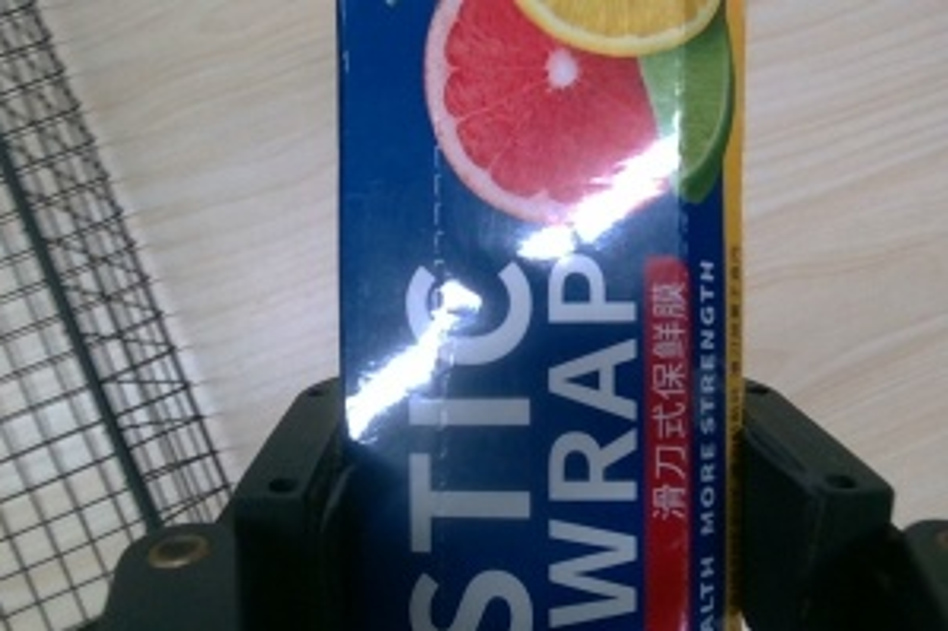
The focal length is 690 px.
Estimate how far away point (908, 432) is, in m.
0.264
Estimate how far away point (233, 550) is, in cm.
6.7
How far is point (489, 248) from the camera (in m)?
0.080
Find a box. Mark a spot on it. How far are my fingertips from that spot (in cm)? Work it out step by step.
Where the fingertips would meet: pixel (525, 426), depth ≈ 11.4 cm
Box: pixel (543, 125), depth ≈ 7.9 cm
Forward = object depth - fingertip depth = 7.9 - 11.4 = -3.5 cm
Right of the fingertips ≈ -0.1 cm
Down from the fingertips ≈ -3.7 cm
Distance = √(forward² + right² + down²) = √((-3.5)² + (-0.1)² + (-3.7)²) = 5.1 cm
